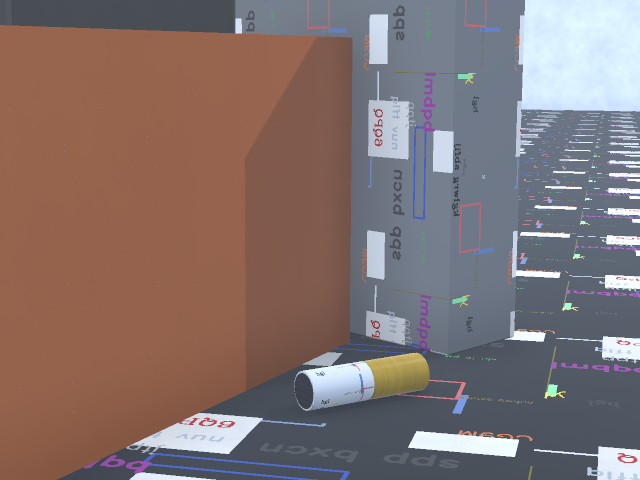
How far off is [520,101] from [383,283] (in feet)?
0.418

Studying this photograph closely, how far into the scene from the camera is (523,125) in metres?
2.703

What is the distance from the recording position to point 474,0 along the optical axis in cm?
60.3

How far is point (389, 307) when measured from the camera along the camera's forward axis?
648 millimetres

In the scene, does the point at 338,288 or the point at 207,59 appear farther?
the point at 338,288

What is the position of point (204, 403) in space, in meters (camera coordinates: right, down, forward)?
(-0.053, 0.075, 0.525)

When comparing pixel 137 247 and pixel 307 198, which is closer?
pixel 137 247

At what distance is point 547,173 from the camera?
1596 millimetres

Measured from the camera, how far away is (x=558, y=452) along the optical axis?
1.547ft

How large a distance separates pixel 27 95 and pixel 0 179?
0.106 feet

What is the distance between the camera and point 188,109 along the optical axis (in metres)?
0.495

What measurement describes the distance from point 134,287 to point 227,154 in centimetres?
8.6

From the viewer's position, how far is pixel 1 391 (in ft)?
1.340

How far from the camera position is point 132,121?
46.2 cm

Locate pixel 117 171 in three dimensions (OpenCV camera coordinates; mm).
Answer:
(-80, -27, 456)

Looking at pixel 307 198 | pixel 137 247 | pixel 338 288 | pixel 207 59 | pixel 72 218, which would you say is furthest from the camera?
pixel 338 288

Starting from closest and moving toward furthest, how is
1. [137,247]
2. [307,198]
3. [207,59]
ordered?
[137,247] → [207,59] → [307,198]

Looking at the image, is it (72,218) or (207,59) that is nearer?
(72,218)

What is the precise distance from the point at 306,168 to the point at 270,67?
0.063 metres

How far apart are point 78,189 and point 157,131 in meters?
0.054

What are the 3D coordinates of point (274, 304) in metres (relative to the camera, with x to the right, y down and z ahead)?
(-0.023, 0.032, 0.574)

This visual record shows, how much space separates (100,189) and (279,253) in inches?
5.69

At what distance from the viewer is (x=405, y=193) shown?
2.069ft
